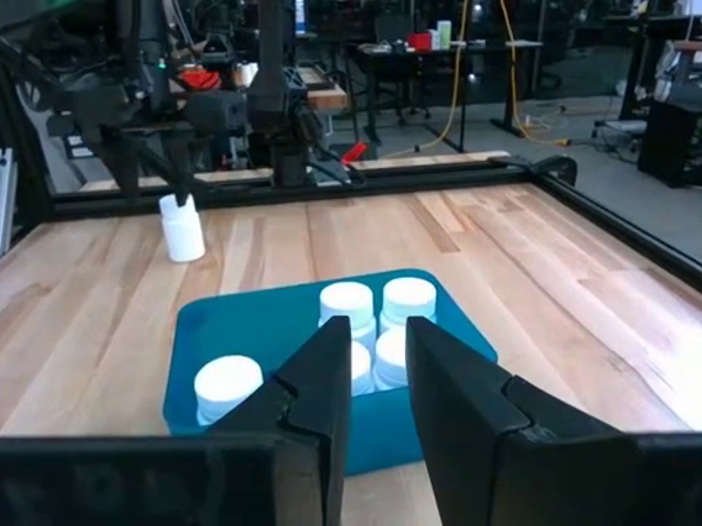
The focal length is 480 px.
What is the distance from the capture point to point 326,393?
6.9 centimetres

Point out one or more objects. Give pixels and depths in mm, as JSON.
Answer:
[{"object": "basket", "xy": [193, 344], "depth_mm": 319}]

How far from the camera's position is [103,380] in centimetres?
36.4

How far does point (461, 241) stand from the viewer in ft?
1.858

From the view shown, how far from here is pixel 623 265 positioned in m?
0.501

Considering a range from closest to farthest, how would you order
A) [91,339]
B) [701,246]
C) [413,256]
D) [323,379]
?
[323,379] → [91,339] → [413,256] → [701,246]

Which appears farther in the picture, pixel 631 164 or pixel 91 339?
pixel 631 164

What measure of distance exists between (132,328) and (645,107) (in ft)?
14.592

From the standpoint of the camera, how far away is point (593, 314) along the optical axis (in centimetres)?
42.4

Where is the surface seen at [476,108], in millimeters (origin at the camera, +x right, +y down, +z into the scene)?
(1186, -1467, 4526)

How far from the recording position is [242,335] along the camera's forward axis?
0.340 meters

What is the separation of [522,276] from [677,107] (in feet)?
10.874

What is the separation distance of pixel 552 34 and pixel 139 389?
5.038 m

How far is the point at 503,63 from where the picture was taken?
431.0 cm

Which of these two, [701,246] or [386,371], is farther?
[701,246]

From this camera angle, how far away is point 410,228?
606mm

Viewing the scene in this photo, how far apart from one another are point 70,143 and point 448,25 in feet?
11.862

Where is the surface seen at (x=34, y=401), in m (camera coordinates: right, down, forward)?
(-0.235, 0.103, 0.345)
